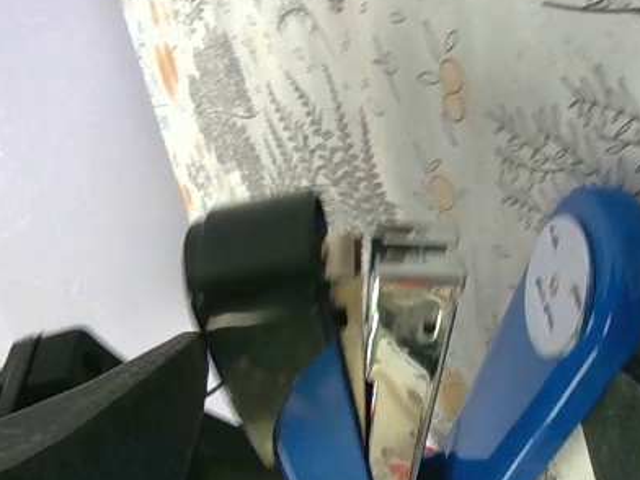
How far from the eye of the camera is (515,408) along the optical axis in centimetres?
13.1

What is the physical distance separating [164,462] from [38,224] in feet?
2.065

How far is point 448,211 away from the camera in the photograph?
18.8 cm

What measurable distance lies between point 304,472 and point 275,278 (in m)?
0.060

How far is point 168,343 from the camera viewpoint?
14.1 centimetres

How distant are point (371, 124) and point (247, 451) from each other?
112mm

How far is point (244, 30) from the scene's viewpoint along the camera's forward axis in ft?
1.015

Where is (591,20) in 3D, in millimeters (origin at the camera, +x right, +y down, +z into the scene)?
(51, -41, 116)

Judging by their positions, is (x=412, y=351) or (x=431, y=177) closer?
(x=412, y=351)

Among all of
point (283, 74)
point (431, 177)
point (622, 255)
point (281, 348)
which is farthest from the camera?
point (283, 74)

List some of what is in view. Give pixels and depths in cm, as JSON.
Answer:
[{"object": "chrome magazine", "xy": [412, 337], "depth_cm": 13.1}]

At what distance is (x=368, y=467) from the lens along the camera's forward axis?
5.90 inches

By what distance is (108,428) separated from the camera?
0.332 ft

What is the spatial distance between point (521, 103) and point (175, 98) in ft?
1.408

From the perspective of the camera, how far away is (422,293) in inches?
4.99

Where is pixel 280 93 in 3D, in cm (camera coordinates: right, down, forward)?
(-1.7, -6.5, 29.2)

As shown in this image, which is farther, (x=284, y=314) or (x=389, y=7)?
(x=389, y=7)

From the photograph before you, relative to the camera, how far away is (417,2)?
0.552ft
